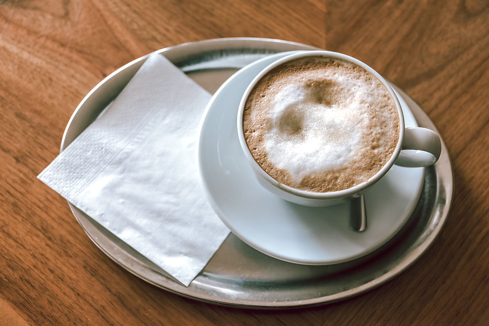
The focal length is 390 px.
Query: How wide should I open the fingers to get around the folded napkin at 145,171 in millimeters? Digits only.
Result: 108
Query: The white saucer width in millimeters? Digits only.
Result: 144
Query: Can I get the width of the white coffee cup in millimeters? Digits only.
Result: 89
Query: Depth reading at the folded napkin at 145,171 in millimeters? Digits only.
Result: 289
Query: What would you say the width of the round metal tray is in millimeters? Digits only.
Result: 193
